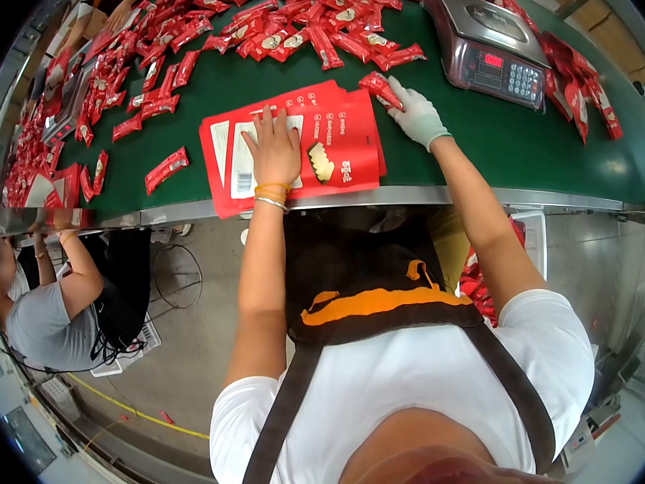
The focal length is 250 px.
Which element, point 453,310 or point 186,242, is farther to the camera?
point 186,242

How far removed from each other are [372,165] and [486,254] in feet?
0.77

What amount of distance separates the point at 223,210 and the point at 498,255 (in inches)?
18.73

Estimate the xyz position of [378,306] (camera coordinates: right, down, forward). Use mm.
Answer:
(65, 76, 280)

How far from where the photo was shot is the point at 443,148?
36.2cm

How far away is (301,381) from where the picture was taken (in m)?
0.22

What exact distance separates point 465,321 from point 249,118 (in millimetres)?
506

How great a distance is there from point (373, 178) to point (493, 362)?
0.33m

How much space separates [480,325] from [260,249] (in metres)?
0.31

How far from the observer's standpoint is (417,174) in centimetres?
45.7

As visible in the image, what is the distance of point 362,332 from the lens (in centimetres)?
25.3

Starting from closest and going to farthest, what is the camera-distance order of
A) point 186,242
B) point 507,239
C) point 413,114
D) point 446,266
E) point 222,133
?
point 507,239 → point 413,114 → point 222,133 → point 446,266 → point 186,242

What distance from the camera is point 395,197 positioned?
1.565ft

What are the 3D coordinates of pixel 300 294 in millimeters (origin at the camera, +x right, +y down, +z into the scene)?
(-45, 105, 490)

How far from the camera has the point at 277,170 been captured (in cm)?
37.7

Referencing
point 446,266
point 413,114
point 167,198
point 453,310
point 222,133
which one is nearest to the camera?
point 453,310

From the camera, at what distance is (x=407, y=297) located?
275mm

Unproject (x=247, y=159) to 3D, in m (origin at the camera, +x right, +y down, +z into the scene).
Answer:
(-0.150, -0.162, 0.455)

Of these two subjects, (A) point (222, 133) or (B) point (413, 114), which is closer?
(B) point (413, 114)

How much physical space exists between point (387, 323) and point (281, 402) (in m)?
0.14

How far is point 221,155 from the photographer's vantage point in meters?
0.44

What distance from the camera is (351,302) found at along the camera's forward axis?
0.31 m

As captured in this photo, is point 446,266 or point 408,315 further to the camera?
point 446,266
